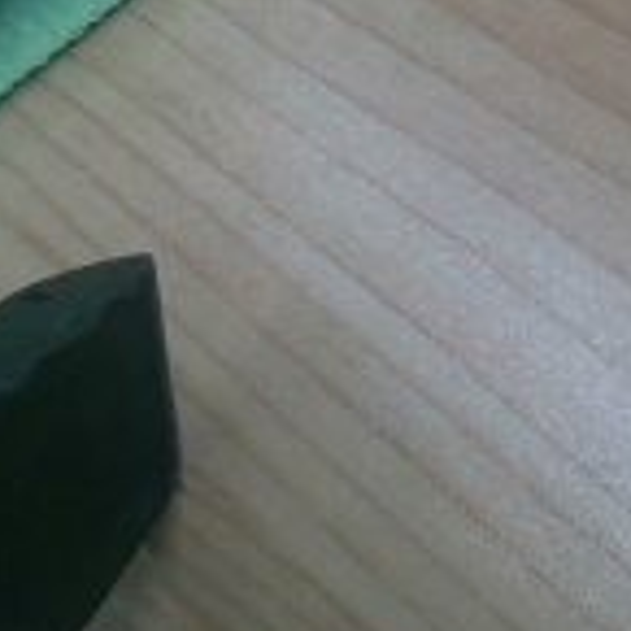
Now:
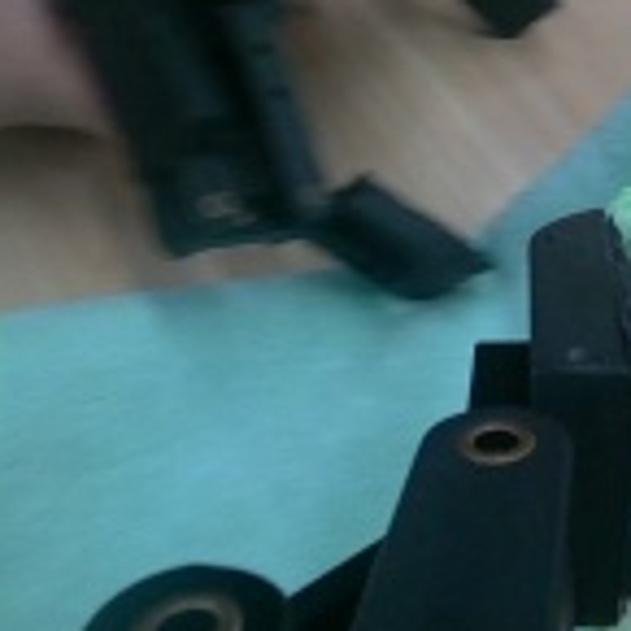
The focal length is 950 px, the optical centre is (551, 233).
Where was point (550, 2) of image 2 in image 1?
out of view
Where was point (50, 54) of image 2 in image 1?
out of view
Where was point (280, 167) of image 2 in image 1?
moved
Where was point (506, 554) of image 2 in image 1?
on the gripper
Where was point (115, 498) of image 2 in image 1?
out of view
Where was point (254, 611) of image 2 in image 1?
on the gripper
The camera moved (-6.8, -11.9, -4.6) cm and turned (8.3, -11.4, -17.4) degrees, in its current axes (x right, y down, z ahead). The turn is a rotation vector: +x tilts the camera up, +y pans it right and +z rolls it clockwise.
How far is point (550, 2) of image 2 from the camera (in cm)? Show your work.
In image 1: out of view, so can't triangulate
Estimated depth ~ 27.8 cm
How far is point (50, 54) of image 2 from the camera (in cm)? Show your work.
In image 1: out of view, so can't triangulate
Estimated depth ~ 20.1 cm
